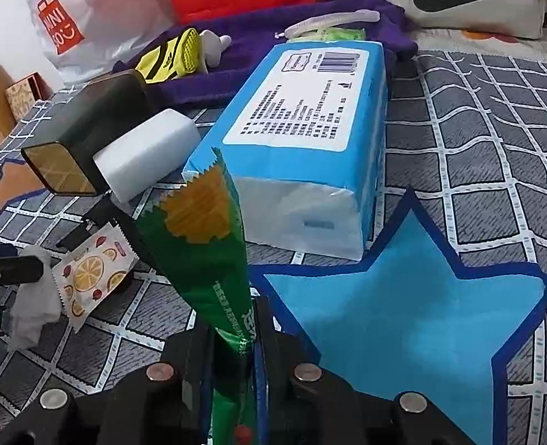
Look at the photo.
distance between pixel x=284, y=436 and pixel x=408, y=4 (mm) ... 470
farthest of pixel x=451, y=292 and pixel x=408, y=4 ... pixel x=408, y=4
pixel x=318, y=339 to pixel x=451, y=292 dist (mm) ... 69
